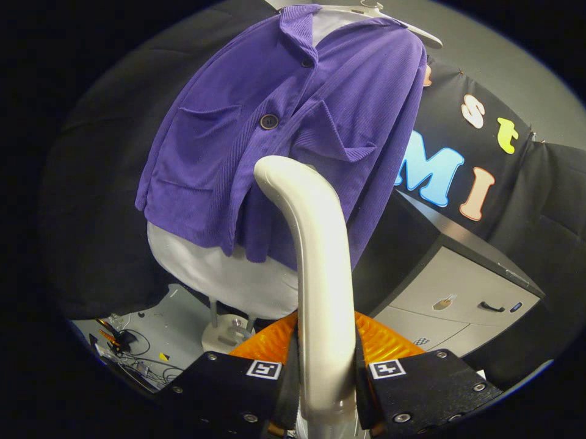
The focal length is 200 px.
Is the surface at (409, 220) farther from the camera than the surface at (477, 160)?
No
Give me the range from the camera to the cabinet at (466, 286). In inches, please.
9 in
From the camera, how far is the jacket at (290, 133) (inches)?
8 in
